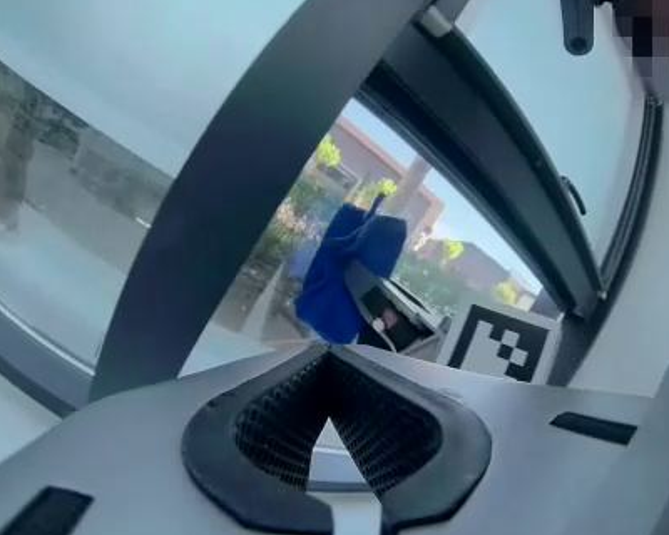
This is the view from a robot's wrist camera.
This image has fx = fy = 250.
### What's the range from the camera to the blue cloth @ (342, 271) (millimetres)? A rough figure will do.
262 mm.

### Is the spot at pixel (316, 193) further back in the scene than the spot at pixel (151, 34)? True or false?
True.

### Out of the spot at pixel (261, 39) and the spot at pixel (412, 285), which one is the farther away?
The spot at pixel (412, 285).

